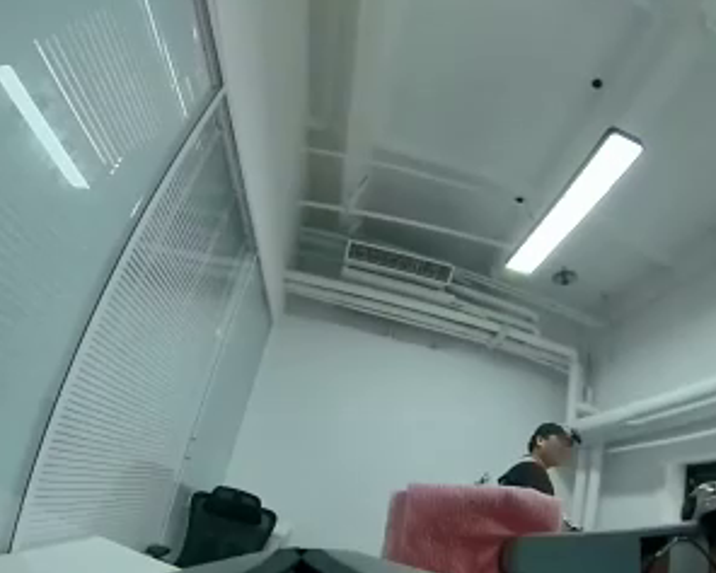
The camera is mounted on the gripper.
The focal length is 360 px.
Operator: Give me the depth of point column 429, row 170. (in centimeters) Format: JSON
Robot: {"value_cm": 285.9}
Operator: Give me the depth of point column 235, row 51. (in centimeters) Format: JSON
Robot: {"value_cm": 131.9}
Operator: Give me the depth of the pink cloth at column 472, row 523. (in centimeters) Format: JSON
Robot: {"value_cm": 17.4}
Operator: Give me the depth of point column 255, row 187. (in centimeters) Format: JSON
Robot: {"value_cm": 190.6}
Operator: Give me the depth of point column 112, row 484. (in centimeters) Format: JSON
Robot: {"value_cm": 92.9}
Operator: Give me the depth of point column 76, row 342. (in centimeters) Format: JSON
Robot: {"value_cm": 74.6}
